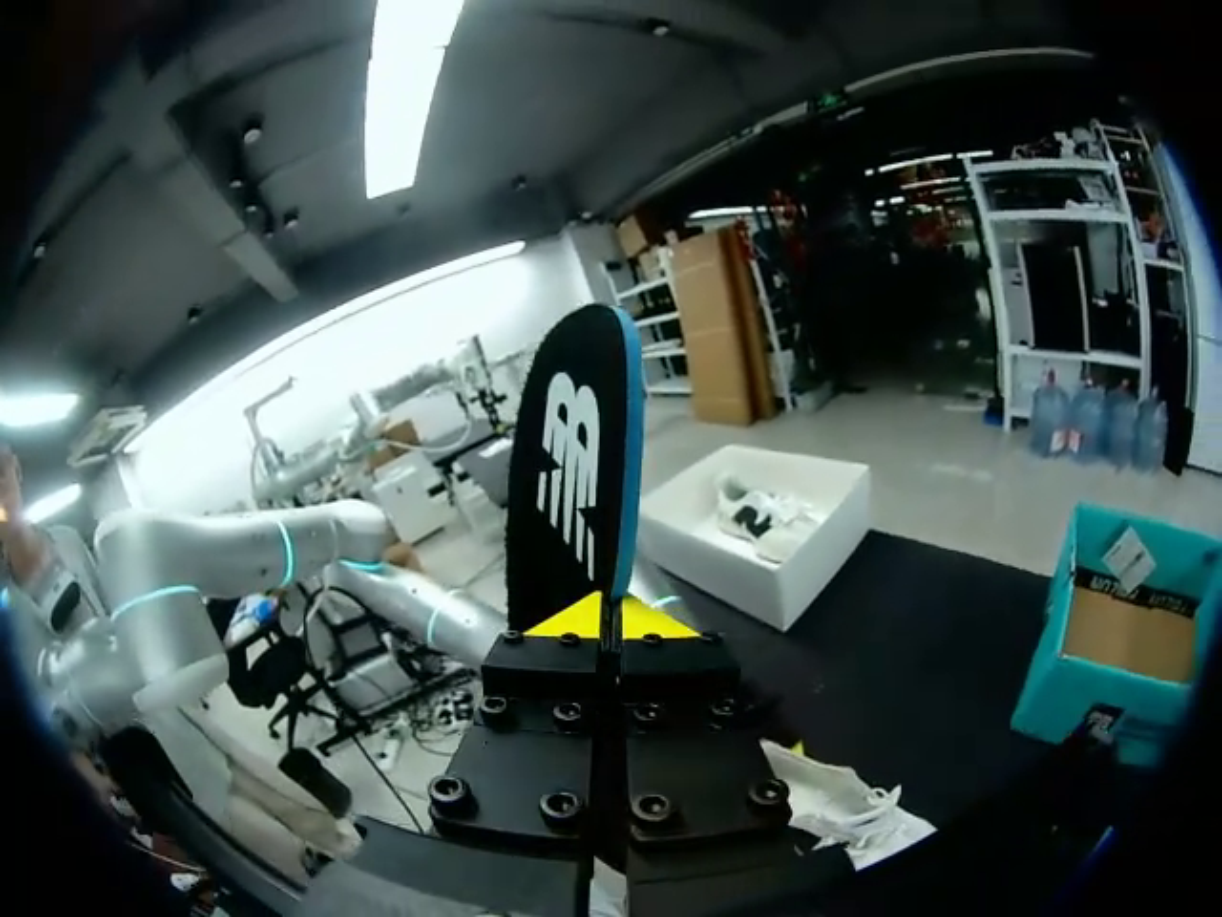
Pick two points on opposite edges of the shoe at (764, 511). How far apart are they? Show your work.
Actual size ≈ 10.7 cm
Edges: (753, 543), (771, 492)
Size in pixels = sqrt((771 - 753)^2 + (543 - 492)^2) = 54 px
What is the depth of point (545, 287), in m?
4.785
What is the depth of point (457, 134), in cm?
253.8
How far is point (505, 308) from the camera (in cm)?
458.0
